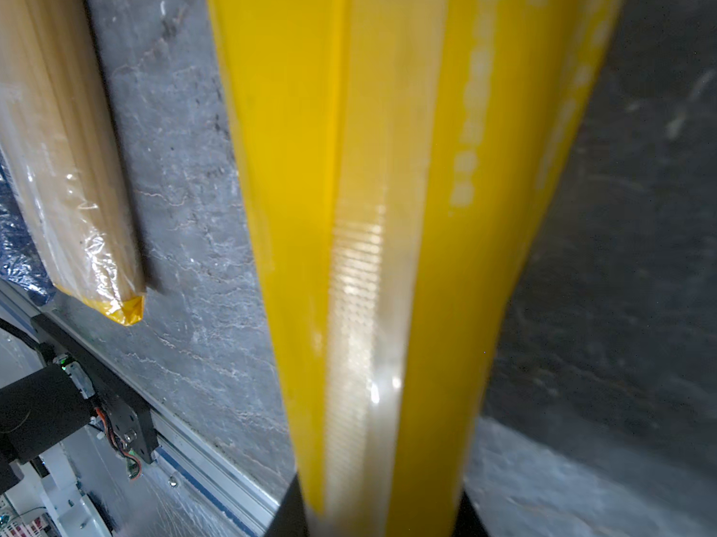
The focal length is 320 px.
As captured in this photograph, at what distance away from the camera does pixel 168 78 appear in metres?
0.13

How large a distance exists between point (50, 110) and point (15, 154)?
0.04 m

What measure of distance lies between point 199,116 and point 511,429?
0.15 meters

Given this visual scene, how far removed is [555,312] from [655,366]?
0.076ft

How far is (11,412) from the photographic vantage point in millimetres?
280

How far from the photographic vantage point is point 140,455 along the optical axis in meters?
0.31

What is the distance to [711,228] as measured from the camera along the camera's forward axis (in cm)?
5.9

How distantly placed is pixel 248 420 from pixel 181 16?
0.18m

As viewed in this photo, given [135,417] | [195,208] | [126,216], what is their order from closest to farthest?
[195,208] < [126,216] < [135,417]

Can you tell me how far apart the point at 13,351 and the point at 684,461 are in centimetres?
73.8

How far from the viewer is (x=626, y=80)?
0.190 ft

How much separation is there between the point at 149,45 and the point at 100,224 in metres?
0.08

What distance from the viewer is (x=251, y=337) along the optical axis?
157 millimetres

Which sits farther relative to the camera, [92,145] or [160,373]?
[160,373]

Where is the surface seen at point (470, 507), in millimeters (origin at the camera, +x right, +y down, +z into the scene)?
(23, 45, 64)

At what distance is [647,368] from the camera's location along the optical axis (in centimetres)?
7.3

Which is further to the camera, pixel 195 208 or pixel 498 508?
pixel 195 208

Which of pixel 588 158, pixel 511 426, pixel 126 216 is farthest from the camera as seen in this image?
pixel 126 216

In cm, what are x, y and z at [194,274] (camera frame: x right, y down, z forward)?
(-8.1, 0.3, 16.5)

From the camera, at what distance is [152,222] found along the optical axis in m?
0.17

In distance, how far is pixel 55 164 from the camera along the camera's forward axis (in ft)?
0.49

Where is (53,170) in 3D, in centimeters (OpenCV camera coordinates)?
(-13.5, -4.1, 15.0)

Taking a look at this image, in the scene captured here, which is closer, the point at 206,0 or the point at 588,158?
the point at 588,158
